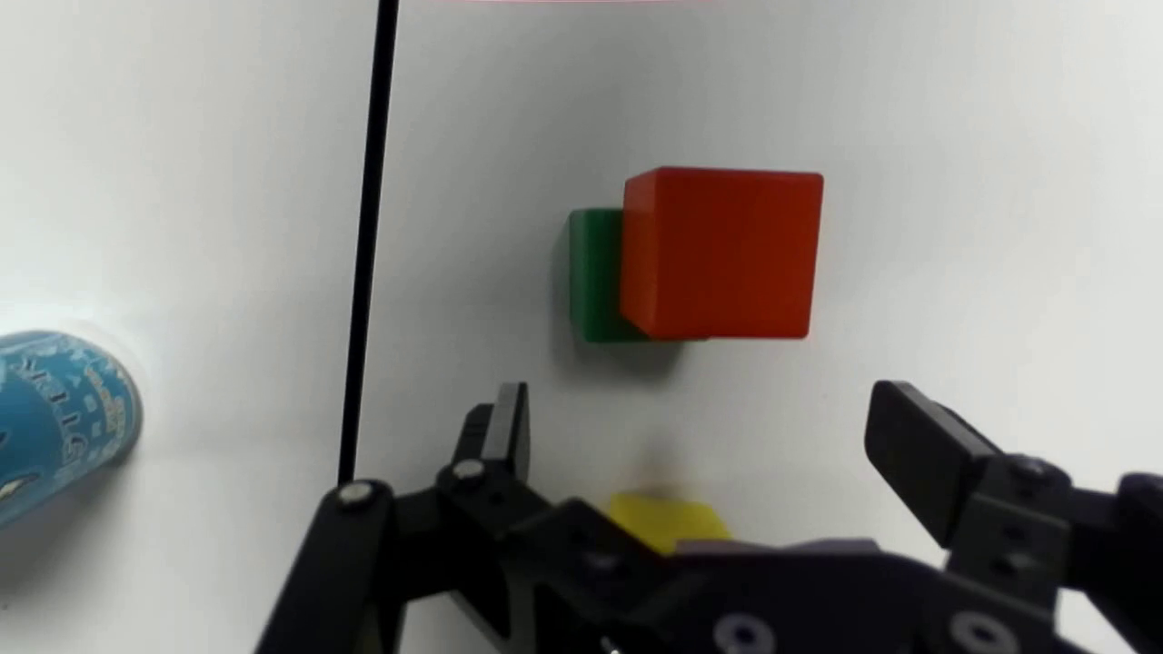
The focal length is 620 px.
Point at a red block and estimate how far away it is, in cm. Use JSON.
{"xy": [720, 225], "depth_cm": 17.6}
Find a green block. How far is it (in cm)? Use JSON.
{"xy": [595, 223], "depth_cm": 22.2}
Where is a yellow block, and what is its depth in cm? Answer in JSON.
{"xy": [664, 520], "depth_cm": 27.6}
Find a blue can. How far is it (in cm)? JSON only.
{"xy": [70, 405], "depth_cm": 22.6}
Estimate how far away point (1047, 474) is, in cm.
11.1
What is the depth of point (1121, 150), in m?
0.290
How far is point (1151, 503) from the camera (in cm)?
10.1
